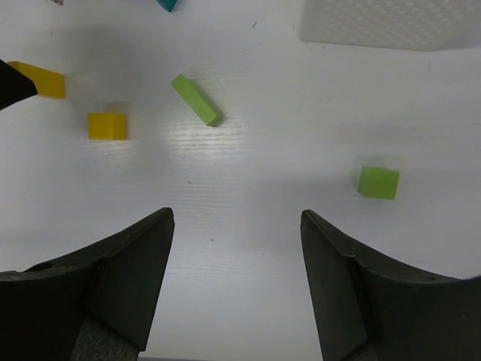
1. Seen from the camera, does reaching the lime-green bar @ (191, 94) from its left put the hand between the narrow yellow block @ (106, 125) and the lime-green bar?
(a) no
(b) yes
b
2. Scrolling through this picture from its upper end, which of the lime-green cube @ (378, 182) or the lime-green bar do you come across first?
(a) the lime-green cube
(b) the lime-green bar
b
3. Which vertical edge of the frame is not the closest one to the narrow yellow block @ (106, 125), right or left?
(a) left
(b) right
b
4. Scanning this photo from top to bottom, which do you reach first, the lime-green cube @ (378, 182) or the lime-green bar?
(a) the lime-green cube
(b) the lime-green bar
b
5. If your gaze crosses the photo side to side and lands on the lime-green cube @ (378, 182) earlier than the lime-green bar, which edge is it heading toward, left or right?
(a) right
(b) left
b
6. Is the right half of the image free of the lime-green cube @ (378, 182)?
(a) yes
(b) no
b
